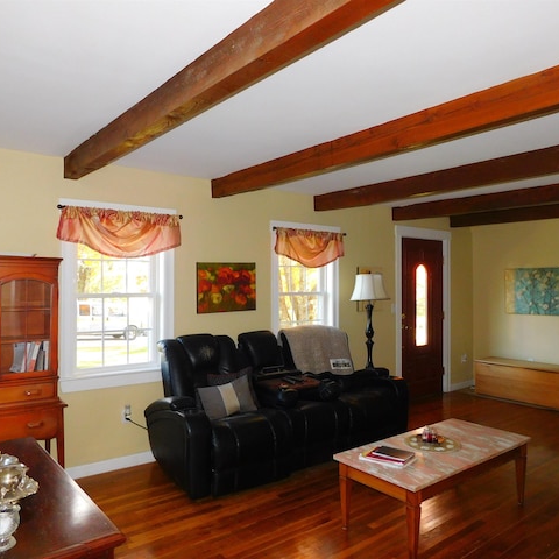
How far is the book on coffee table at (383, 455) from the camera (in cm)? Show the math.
Edge pixels: (365, 451), (412, 461)
Real size ~ 28.5 cm
Size in the image = sqrt((412 - 365)**2 + (461 - 451)**2) = 48 px
Focal length ~ 480 px
Depth = focal length * real size / size in the image = 480 * 28.5 / 48 = 285.0 cm
